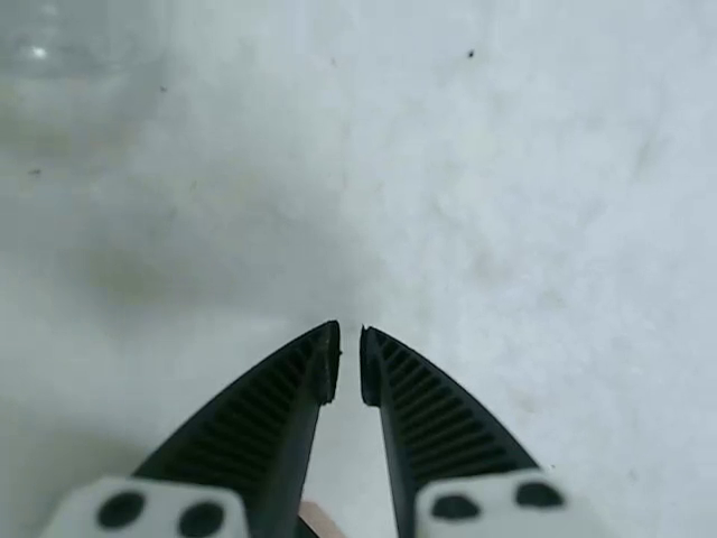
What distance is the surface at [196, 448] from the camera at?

Estimated at 88 mm.

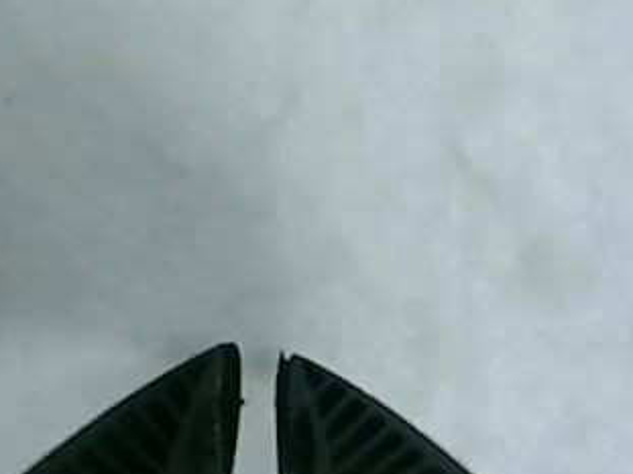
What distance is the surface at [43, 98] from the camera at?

Estimated at 126 mm.

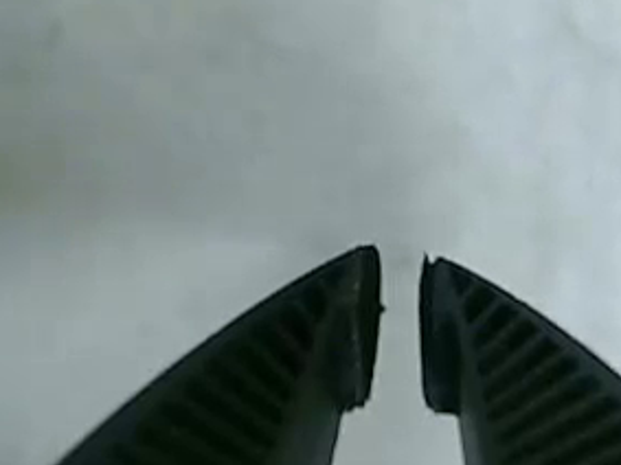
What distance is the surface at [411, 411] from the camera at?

Estimated at 156 mm.

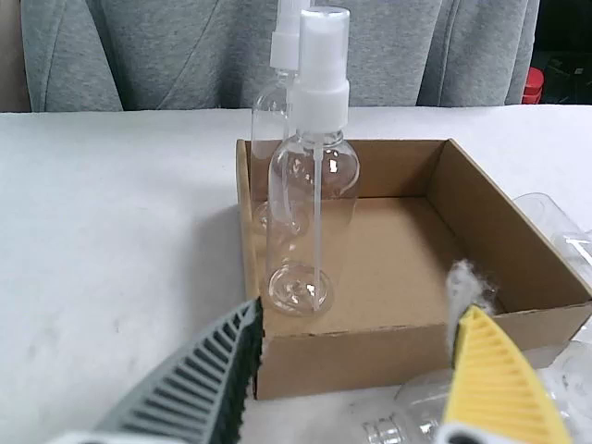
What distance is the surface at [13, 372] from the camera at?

Estimated at 223 mm.

